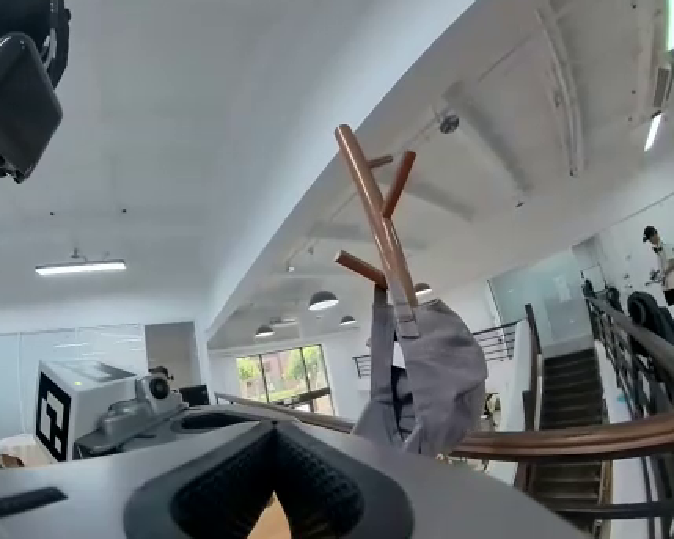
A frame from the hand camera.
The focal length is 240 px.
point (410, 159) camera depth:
31 cm
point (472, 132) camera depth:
271 cm
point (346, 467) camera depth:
6 cm
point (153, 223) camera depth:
286 cm
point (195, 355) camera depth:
326 cm
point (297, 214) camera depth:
137 cm
